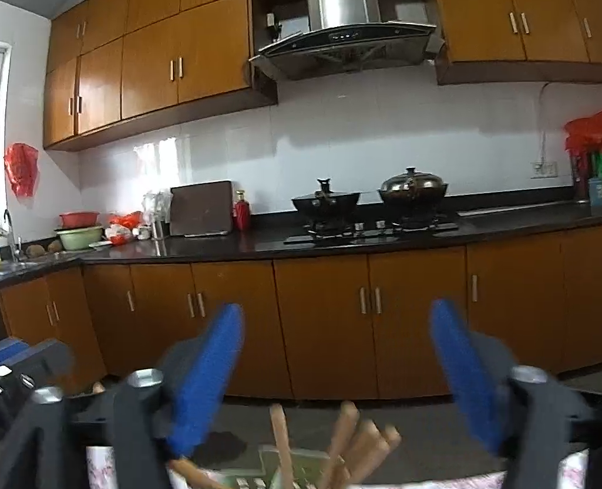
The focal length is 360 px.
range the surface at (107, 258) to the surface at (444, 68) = 1.9 m
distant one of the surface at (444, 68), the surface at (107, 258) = the surface at (107, 258)
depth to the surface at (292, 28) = 1.8 m
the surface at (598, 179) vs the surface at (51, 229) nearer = the surface at (598, 179)
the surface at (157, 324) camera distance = 1.6 m
